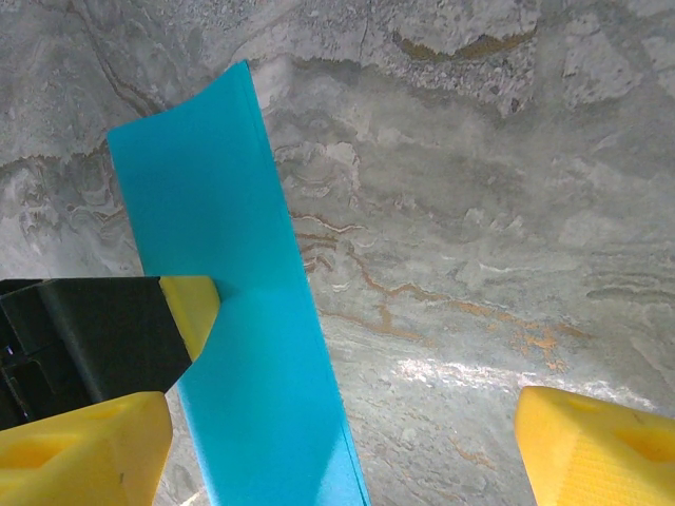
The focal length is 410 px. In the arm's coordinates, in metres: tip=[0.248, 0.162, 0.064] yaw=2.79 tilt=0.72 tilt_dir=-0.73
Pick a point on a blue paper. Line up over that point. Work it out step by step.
Blue paper: pixel (195, 168)
Going straight down, the gripper lands at: (443, 338)
Offset right in the image ~ -0.118 m
Offset up in the image ~ 0.056 m
Image right, in the arm's axes = (cos(yaw), sin(yaw)) = (cos(2.79), sin(2.79)) = (-0.939, 0.344)
Image up, in the arm's axes = (-sin(yaw), cos(yaw)) = (-0.344, -0.939)
Move = offset right * image right + offset up * image up = -0.118 * (-0.939, 0.344) + 0.056 * (-0.344, -0.939) = (0.092, -0.093) m
Goal = tip + move = (0.248, 0.162) + (0.092, -0.093) = (0.340, 0.069) m
Distance to move = sqrt(0.092**2 + (-0.093)**2) = 0.131 m
Already lined up (within 0.02 m)? 0.131 >= 0.02, so no
